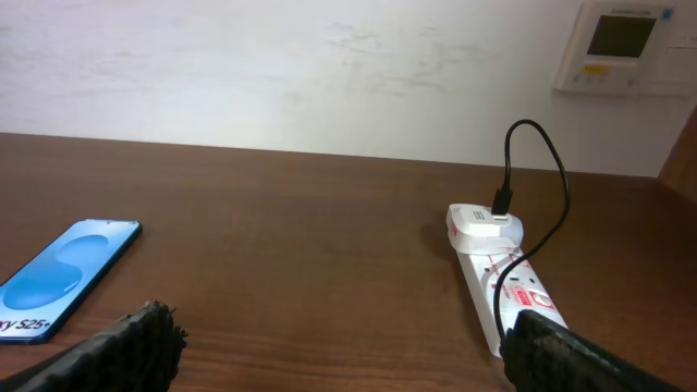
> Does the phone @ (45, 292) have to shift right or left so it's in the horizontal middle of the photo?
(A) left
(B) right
B
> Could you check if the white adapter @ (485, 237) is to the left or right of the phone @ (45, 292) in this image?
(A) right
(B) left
A
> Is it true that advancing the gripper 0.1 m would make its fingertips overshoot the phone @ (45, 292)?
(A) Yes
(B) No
B
